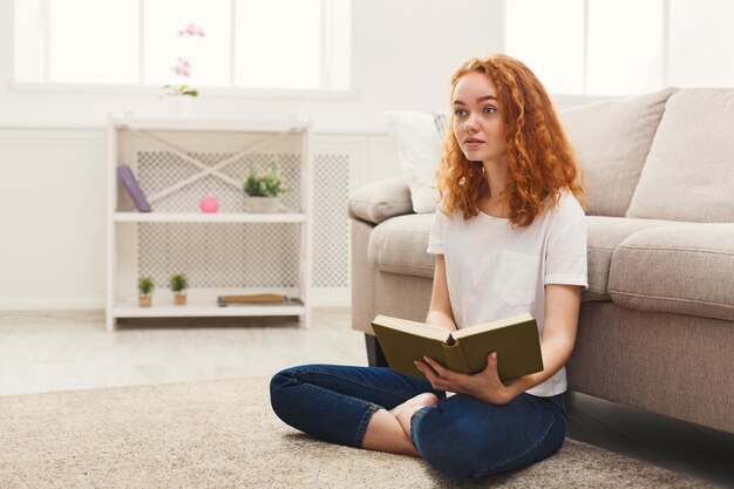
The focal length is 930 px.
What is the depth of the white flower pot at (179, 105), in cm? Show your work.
Opposite edges: (161, 102), (196, 102)
Physical size ≈ 14.9 cm
Apparent size = 196 - 161 = 35 px
Depth = focal length × physical size / apparent size = 930 × 14.9 / 35 = 395.9 cm
